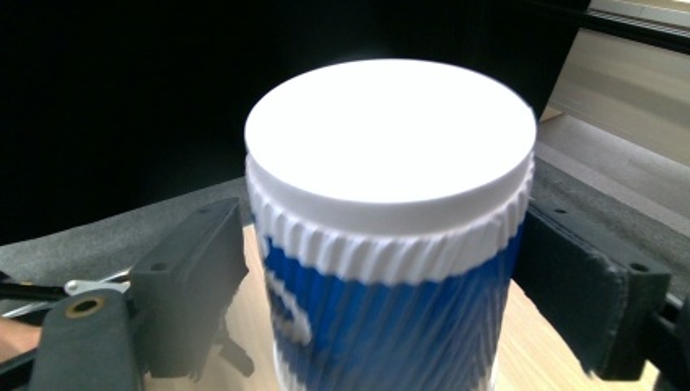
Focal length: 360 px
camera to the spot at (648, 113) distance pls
130cm.

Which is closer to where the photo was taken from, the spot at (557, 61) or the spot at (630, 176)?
The spot at (557, 61).

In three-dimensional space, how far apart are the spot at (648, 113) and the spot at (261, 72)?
140cm.

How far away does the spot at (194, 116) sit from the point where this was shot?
87cm.

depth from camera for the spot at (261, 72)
86cm.

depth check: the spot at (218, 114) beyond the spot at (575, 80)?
No.

